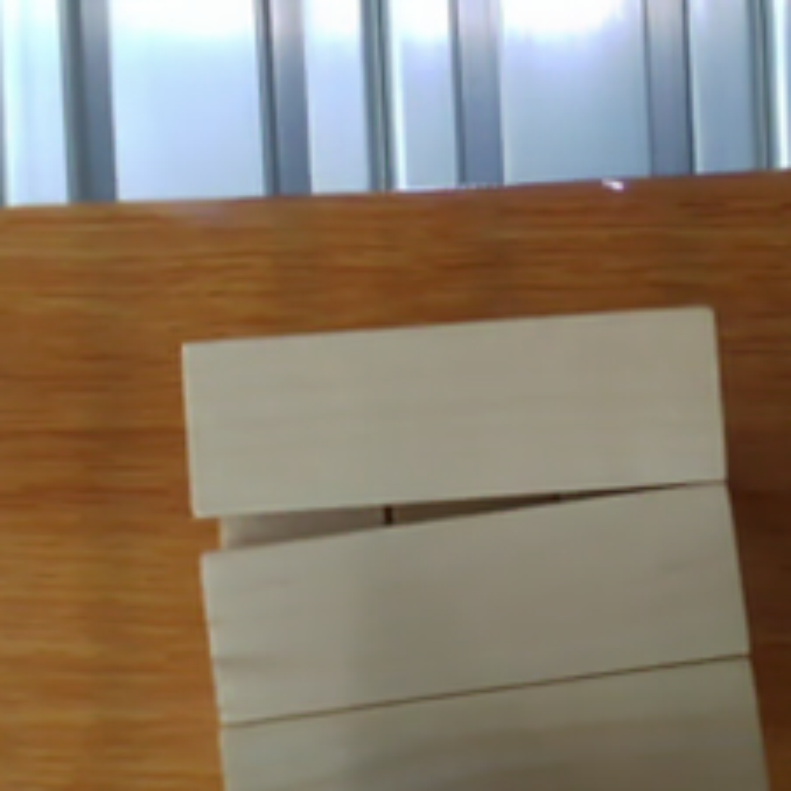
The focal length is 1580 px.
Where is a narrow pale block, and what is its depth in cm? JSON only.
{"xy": [453, 411], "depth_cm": 22.1}
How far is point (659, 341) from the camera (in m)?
0.222
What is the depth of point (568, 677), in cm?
22.2
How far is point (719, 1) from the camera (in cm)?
32.7
